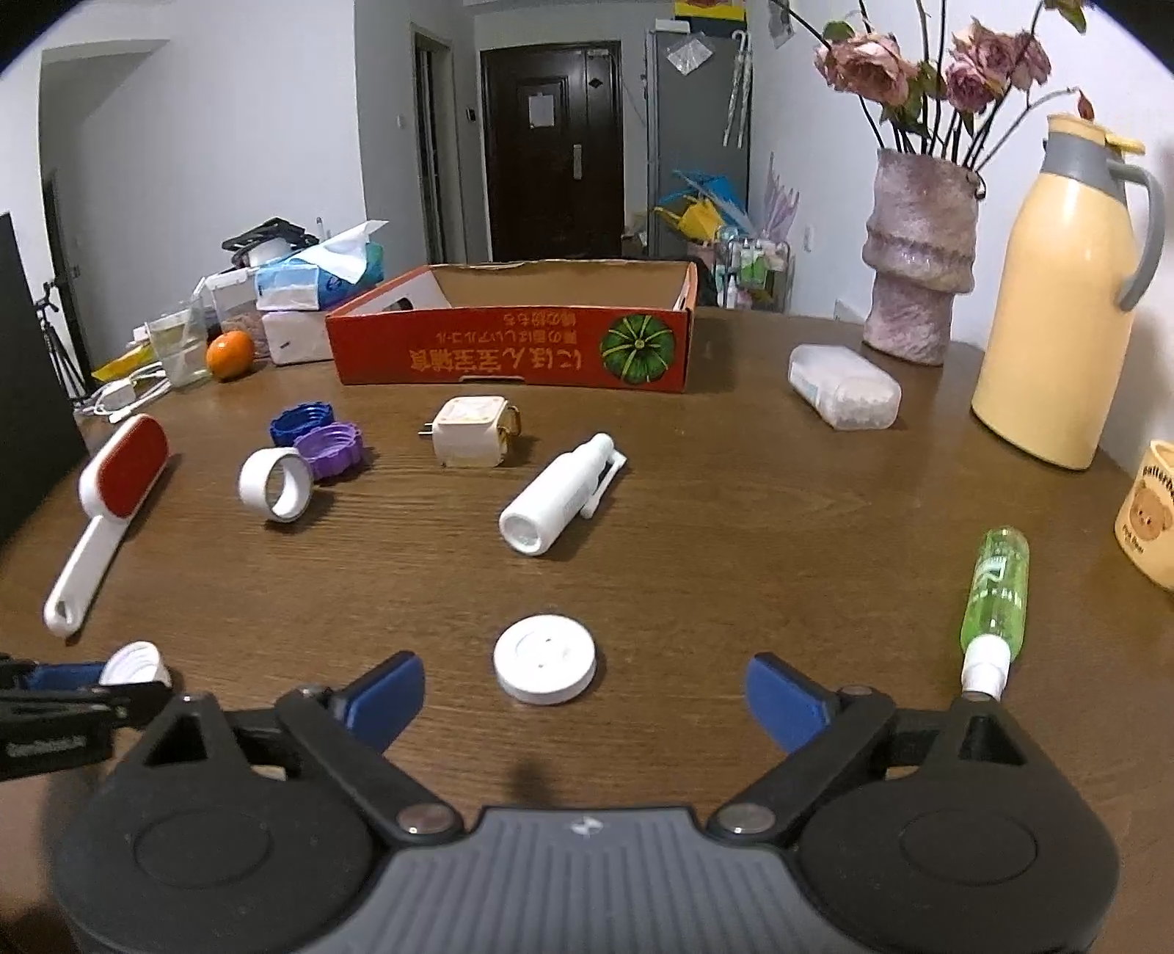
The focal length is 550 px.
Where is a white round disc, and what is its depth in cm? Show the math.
Location: (544, 660)
Opposite edges: (494, 660), (595, 660)
Apparent size = 595 − 494 = 101 px
Actual size ≈ 4.1 cm
Depth = focal length × actual size ÷ apparent size = 550 × 4.1 ÷ 101 = 22.3 cm
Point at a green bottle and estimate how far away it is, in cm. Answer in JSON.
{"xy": [996, 607], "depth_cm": 19.6}
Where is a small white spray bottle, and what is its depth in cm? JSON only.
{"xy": [577, 478], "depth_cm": 29.1}
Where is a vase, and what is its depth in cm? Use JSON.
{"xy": [923, 227], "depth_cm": 42.5}
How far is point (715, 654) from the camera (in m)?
0.23
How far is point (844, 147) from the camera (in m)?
1.17
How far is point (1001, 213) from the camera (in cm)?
57.6
